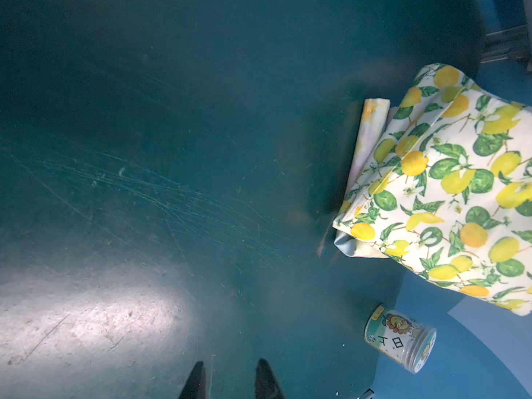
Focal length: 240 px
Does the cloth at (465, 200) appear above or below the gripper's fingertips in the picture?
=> above
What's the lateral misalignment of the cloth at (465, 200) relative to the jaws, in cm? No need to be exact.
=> 23 cm right
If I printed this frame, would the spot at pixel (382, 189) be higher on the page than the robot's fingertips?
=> yes
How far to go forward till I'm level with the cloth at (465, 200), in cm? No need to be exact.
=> 16 cm
